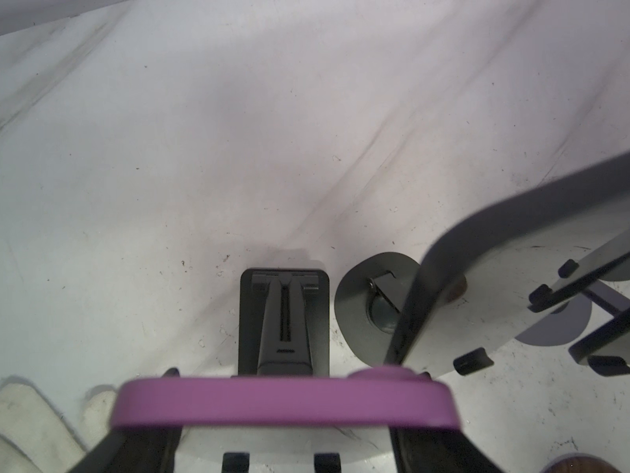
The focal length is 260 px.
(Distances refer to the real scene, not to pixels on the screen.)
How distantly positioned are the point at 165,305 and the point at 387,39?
28.2 cm

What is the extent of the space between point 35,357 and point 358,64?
13.61 inches

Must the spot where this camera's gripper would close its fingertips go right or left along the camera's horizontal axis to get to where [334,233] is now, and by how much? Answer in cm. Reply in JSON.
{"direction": "right", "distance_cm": 2.5}

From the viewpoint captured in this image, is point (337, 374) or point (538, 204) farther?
point (337, 374)

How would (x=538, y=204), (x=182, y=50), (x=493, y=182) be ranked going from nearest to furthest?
1. (x=538, y=204)
2. (x=182, y=50)
3. (x=493, y=182)

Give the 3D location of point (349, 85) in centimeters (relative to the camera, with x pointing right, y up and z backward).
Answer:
(2.8, 12.1, -23.0)

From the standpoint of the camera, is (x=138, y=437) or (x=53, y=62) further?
(x=53, y=62)

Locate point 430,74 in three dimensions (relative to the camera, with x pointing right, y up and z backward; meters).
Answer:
(0.098, 0.131, -0.240)

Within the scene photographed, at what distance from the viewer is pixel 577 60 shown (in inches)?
10.13

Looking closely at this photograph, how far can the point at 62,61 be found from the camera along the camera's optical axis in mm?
201

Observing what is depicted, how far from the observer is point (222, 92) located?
0.217m

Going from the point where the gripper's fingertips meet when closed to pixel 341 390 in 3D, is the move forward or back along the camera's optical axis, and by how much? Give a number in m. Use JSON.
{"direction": "back", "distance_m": 0.044}

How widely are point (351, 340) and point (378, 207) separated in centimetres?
10.3

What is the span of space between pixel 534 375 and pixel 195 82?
0.357 meters

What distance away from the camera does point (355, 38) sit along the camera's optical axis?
234mm

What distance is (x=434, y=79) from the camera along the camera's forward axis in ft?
0.788

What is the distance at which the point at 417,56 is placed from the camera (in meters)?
0.240

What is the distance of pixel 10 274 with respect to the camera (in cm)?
18.7

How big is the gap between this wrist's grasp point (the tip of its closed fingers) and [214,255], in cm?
13.9

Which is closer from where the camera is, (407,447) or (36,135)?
(407,447)

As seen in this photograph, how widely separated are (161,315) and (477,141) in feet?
0.969

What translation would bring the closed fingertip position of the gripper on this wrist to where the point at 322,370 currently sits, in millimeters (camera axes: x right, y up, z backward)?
(15, -49, -115)

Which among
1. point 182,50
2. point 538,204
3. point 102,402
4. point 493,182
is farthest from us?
point 493,182

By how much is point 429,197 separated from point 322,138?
10.0 cm

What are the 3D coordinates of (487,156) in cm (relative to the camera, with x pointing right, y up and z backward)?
(14.5, 6.4, -24.2)

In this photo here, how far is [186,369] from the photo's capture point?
0.657 feet

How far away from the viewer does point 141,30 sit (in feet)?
0.693
